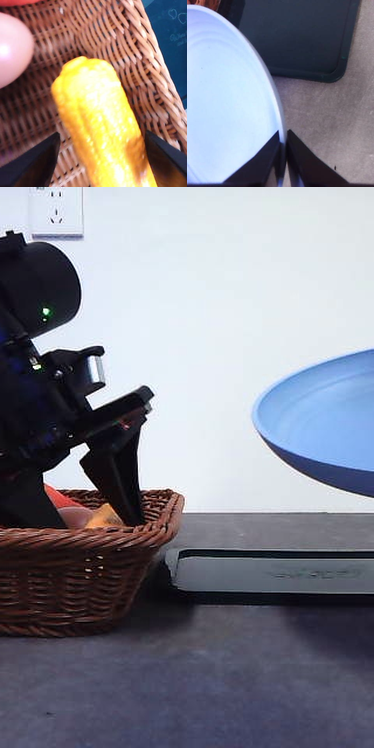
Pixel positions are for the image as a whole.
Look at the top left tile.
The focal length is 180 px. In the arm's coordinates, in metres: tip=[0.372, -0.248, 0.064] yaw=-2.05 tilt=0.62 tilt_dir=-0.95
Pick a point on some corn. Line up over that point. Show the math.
Corn: at (100, 129)
Spot straight below the gripper: (104, 136)
Gap right in the image: about -0.009 m
Gap up in the image: about 0.005 m
Image right, in the arm's axes = (cos(yaw), sin(yaw)) = (cos(-2.05), sin(-2.05)) = (-0.461, -0.887)
Image up, in the arm's axes = (-sin(yaw), cos(yaw)) = (0.887, -0.461)
Move = gap right * image right + gap up * image up = -0.009 * (-0.461, -0.887) + 0.005 * (0.887, -0.461) = (0.009, 0.006) m
Goal = tip + move = (0.372, -0.248) + (0.009, 0.006) = (0.381, -0.242) m
Distance to move = sqrt(0.009^2 + 0.006^2) = 0.011 m
Already lined up (within 0.02 m)? 0.011 < 0.02, so yes
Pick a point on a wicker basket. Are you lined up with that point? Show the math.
Wicker basket: at (143, 78)
Spot straight below the gripper: (104, 136)
Gap right in the image: about 0.023 m
Gap up in the image: about 0.039 m
Image right, in the arm's axes = (cos(yaw), sin(yaw)) = (cos(-2.05), sin(-2.05)) = (-0.461, -0.887)
Image up, in the arm's axes = (-sin(yaw), cos(yaw)) = (0.887, -0.461)
Move = gap right * image right + gap up * image up = 0.023 * (-0.461, -0.887) + 0.039 * (0.887, -0.461) = (0.024, -0.038) m
Goal = tip + move = (0.372, -0.248) + (0.024, -0.038) = (0.396, -0.286) m
Distance to move = sqrt(0.024^2 + (-0.038)^2) = 0.045 m
Lined up (within 0.02 m)? 0.045 >= 0.02, so no
